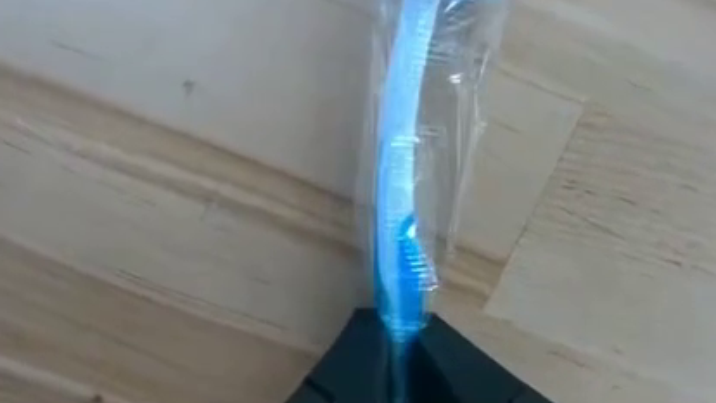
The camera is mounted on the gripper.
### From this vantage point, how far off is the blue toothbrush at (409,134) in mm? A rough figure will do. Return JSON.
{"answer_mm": 96}

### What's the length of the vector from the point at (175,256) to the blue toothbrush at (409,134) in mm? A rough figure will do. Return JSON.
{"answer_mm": 48}

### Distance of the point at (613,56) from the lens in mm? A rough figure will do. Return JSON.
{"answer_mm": 97}

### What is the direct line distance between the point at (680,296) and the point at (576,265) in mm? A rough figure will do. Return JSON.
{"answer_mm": 22}

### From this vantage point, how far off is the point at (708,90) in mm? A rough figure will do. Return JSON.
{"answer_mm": 99}

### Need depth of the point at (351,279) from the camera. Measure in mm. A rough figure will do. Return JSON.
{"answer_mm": 104}

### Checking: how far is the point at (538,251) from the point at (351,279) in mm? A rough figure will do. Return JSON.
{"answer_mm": 35}

